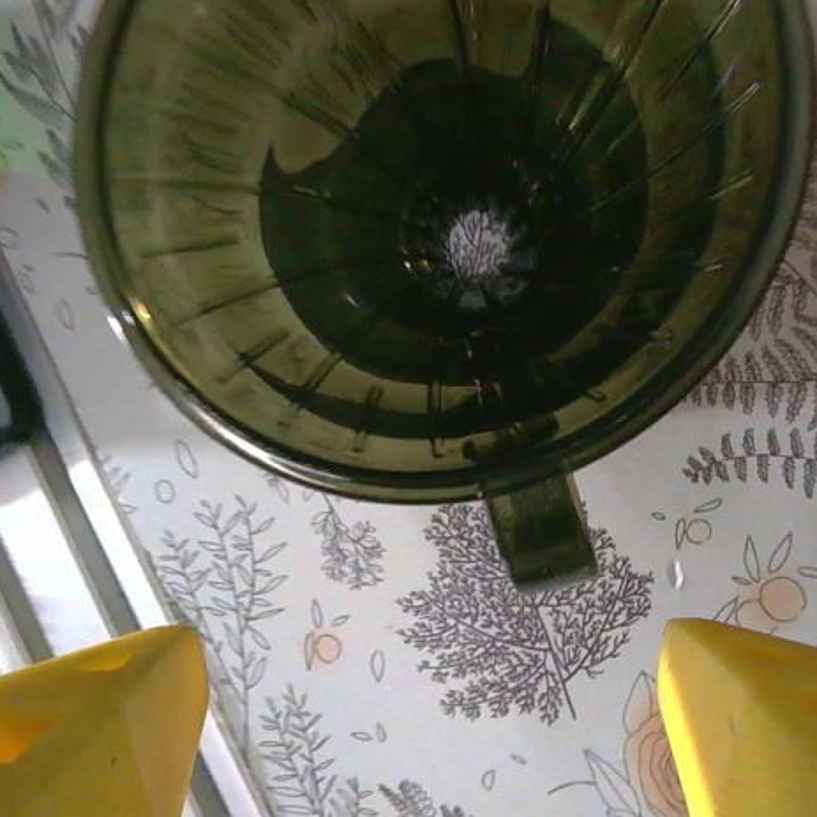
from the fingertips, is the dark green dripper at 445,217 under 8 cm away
Nope.

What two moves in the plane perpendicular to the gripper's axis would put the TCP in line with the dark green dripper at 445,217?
Right: 0.5 cm, then up: 3.9 cm.

